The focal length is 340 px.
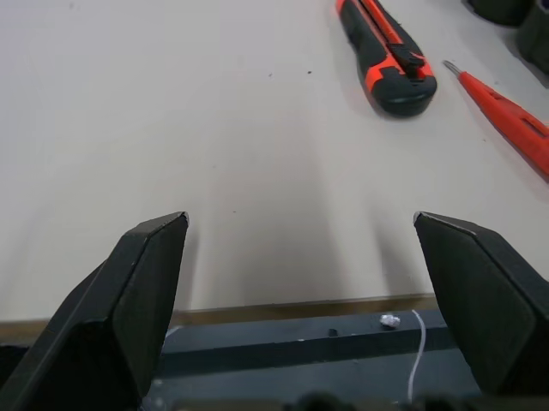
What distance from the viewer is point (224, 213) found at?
5.31 inches

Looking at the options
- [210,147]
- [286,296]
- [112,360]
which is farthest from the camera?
[210,147]

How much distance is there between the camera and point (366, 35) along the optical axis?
18.7cm

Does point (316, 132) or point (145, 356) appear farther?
point (316, 132)

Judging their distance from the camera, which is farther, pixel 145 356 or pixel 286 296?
pixel 286 296

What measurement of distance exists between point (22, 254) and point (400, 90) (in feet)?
0.569

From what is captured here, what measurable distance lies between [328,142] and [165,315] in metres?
0.110

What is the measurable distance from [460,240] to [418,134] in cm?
10.4

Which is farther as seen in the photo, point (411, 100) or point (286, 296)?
point (411, 100)

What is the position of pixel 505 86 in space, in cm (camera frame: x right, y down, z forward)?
(13.6, -7.1, 19.7)

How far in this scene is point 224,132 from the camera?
15.8cm

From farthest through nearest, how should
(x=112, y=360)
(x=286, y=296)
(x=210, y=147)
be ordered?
(x=210, y=147), (x=286, y=296), (x=112, y=360)

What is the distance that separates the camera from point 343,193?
144mm

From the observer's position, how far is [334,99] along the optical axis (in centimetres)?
17.8

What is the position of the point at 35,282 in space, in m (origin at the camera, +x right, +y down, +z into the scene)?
(-0.083, 0.026, 0.116)

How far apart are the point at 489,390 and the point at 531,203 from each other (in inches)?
4.50

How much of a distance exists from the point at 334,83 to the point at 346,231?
0.308 feet

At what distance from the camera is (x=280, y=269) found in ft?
0.405

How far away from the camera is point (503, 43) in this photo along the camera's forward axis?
224 millimetres

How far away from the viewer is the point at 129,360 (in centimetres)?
6.2

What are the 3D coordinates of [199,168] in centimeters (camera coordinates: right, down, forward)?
(-3.2, -1.7, 14.6)

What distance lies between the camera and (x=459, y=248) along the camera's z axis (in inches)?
3.11

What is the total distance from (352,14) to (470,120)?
0.311 feet
